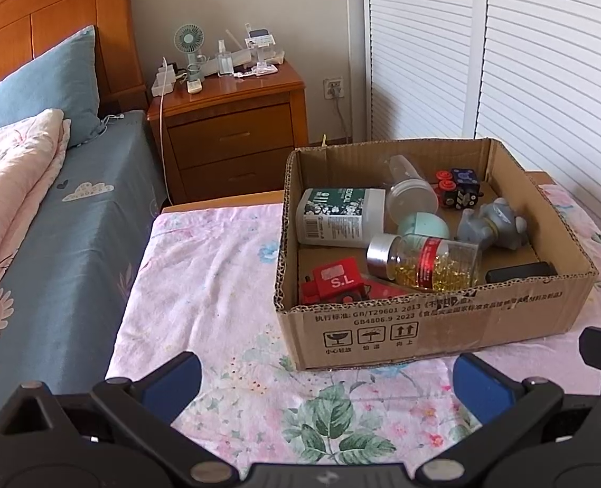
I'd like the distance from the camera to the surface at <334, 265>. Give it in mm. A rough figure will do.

310 mm

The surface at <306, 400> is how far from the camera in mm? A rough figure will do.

280 mm

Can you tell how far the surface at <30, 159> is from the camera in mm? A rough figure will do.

767 mm

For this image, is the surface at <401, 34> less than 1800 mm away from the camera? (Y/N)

Y

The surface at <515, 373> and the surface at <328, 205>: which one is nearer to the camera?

The surface at <515, 373>

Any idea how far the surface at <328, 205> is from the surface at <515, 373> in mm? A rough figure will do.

222 mm

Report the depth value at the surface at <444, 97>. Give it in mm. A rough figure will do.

927 mm

